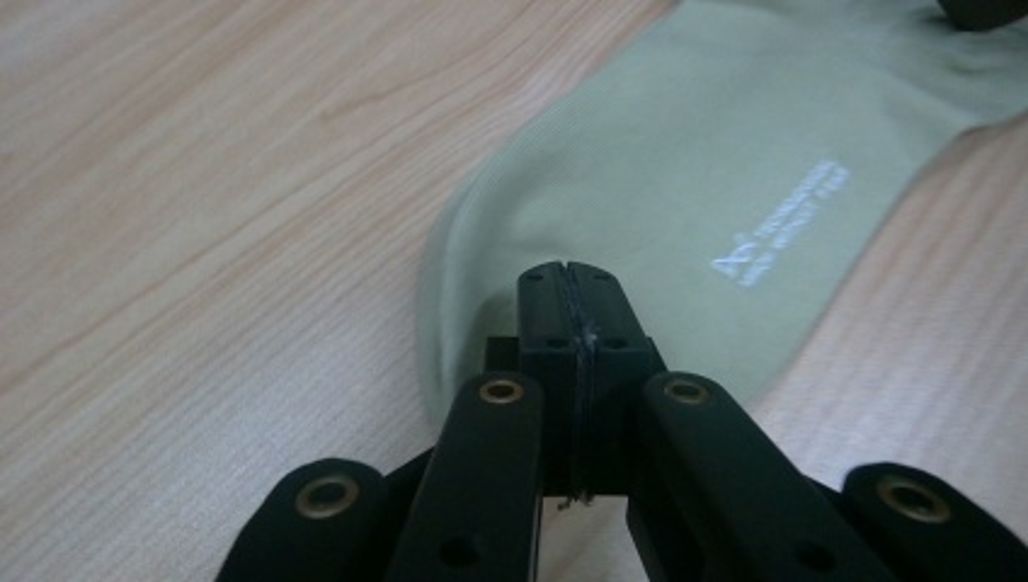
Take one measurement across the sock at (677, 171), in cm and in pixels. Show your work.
Physical span ≈ 8.4 cm
Endpoints: (582, 86), (827, 307)
Span in the image = sqrt((827 - 582)^2 + (307 - 86)^2) = 330 px
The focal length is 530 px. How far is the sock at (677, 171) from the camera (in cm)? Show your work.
Depth = focal length * physical span / span in the image = 530 * 8.4 / 330 = 13.5 cm
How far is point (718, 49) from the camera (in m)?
0.149
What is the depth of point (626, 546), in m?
0.107
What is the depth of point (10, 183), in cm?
14.5
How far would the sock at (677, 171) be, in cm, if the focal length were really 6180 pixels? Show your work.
Depth = focal length * physical span / span in the image = 6180 * 8.4 / 330 = 157.3 cm
